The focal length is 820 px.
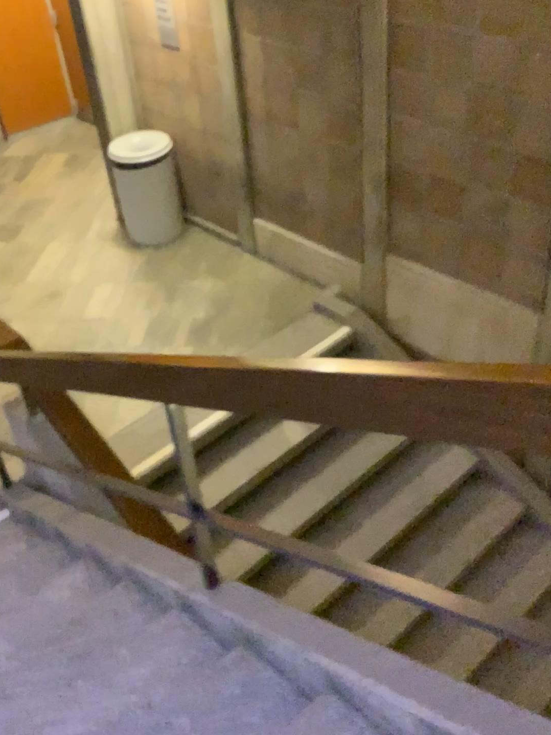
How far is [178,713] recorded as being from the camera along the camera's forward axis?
7.04 feet

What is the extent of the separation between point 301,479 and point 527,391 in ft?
11.6

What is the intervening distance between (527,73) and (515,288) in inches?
44.7

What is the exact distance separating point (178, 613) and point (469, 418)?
168cm

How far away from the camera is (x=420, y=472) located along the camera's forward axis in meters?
4.68

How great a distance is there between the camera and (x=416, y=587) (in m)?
1.66

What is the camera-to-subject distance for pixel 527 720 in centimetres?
158

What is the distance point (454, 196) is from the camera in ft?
14.2

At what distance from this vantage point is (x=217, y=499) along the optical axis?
424cm

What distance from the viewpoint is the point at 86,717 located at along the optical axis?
229 cm

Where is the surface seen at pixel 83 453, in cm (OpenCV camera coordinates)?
(-82, 36, 352)

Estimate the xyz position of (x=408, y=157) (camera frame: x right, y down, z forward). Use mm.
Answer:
(727, -1143, 4431)

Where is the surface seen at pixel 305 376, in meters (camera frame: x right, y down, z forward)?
(0.05, 0.02, 1.51)

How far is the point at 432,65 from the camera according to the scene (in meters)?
4.00

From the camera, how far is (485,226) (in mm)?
4264

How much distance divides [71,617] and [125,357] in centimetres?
114

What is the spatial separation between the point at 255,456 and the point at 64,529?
130cm

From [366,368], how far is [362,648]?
3.02 ft
